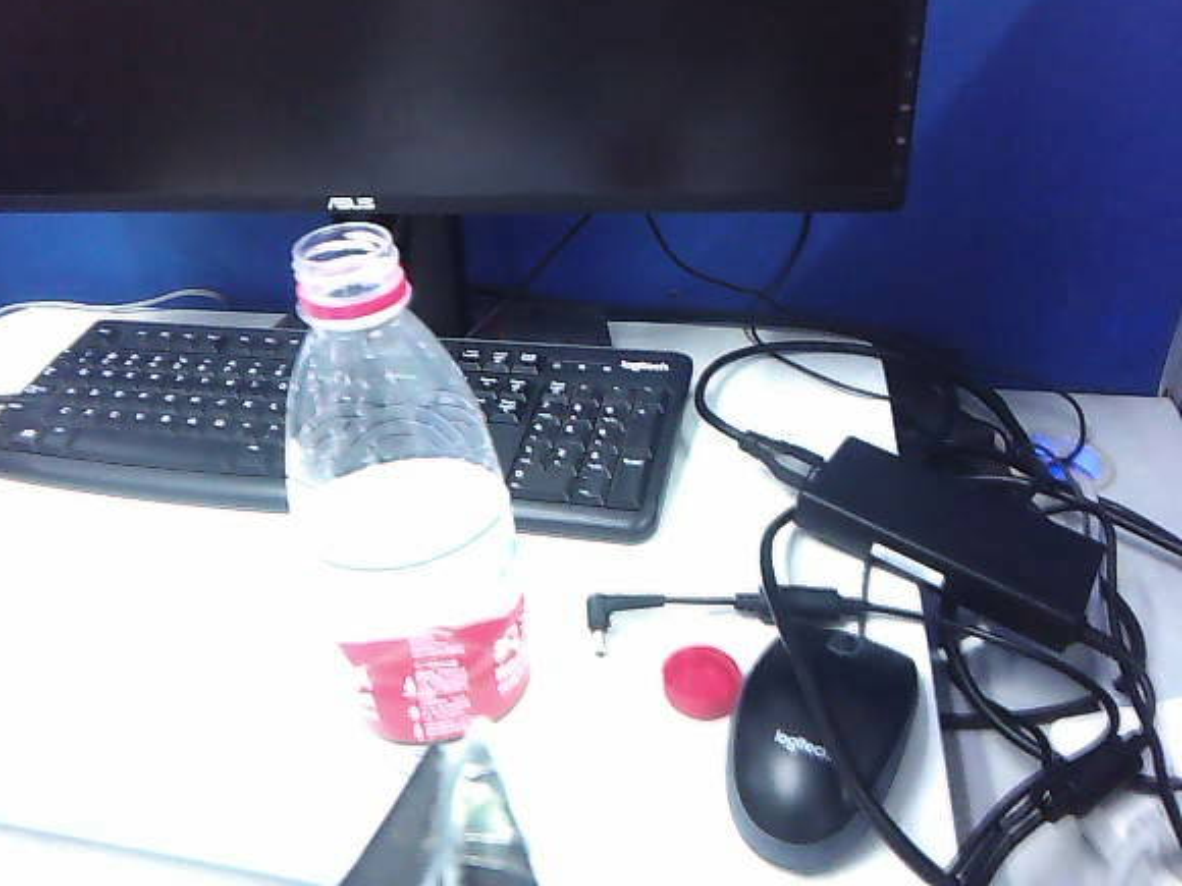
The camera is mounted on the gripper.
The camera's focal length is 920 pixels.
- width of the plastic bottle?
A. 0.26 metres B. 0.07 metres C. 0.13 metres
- B
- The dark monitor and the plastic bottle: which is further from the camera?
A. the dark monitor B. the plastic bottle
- A
